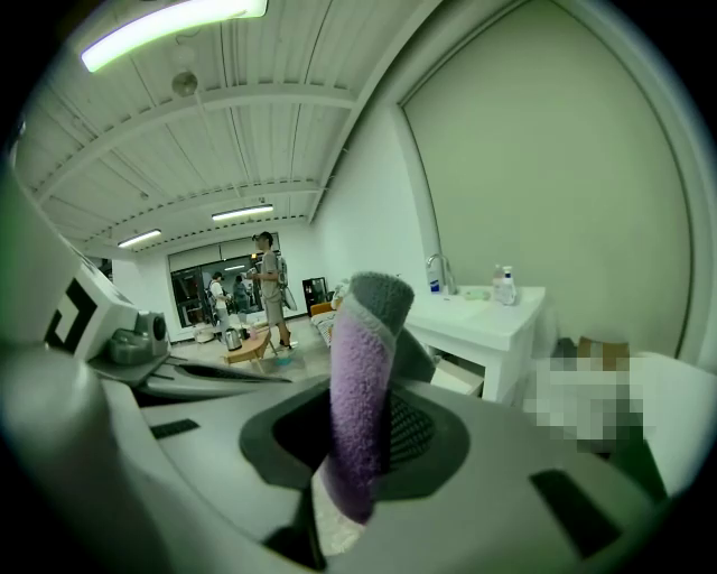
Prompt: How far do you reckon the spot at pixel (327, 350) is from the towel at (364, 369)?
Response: ~242.2 cm

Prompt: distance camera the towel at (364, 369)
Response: ~7.2 cm

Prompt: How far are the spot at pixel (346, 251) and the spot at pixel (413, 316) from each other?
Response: ~215.0 cm

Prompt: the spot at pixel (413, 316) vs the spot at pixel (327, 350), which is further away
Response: the spot at pixel (327, 350)

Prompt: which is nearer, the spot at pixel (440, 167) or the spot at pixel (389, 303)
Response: the spot at pixel (389, 303)

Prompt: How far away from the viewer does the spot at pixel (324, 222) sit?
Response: ~354.1 cm

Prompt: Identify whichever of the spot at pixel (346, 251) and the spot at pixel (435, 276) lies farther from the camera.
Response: the spot at pixel (346, 251)

